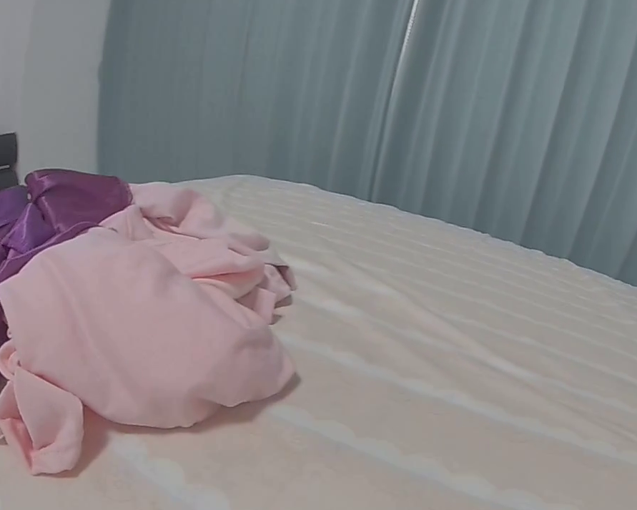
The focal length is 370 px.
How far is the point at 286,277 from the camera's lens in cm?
39.3

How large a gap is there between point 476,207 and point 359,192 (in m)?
0.43

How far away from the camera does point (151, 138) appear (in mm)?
1961

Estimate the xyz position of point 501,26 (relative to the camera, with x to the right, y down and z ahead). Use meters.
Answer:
(0.536, -0.797, 1.082)

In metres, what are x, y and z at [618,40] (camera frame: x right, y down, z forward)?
(0.873, -0.775, 0.905)

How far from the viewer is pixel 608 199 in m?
1.01

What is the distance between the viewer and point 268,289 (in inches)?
13.57

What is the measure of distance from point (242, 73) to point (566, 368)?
5.541ft

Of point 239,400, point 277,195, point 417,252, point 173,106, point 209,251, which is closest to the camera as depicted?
point 239,400

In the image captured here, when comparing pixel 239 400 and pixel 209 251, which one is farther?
pixel 209 251

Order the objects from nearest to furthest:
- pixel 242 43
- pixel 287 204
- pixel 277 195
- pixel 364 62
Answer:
pixel 287 204, pixel 277 195, pixel 364 62, pixel 242 43

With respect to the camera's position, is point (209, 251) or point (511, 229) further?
point (511, 229)

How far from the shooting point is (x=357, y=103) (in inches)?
53.35

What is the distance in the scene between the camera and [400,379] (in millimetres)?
254

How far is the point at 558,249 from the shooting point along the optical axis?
1113mm

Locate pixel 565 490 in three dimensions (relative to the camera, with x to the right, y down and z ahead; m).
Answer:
(0.137, 0.130, 0.148)

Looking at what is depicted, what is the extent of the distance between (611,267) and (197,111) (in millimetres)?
1857

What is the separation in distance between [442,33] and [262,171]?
86.9 centimetres

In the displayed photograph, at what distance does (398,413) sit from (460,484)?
65 millimetres

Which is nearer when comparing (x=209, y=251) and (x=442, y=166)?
(x=209, y=251)

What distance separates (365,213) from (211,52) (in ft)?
4.20

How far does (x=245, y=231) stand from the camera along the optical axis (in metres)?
0.40

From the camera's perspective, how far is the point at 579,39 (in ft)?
3.18
